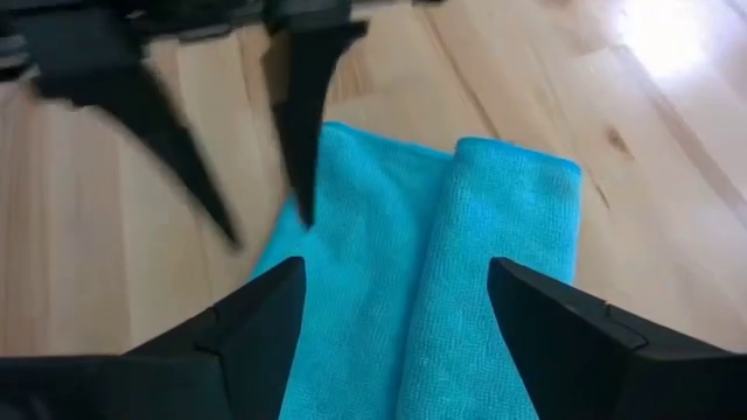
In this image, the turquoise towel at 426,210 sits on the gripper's right.
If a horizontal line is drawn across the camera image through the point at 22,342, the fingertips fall above it.
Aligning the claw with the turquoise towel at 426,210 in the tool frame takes 2.0 centimeters to the right and 2.2 centimeters down.
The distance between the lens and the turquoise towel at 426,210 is 22.4 centimeters.
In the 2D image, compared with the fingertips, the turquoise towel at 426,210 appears higher.
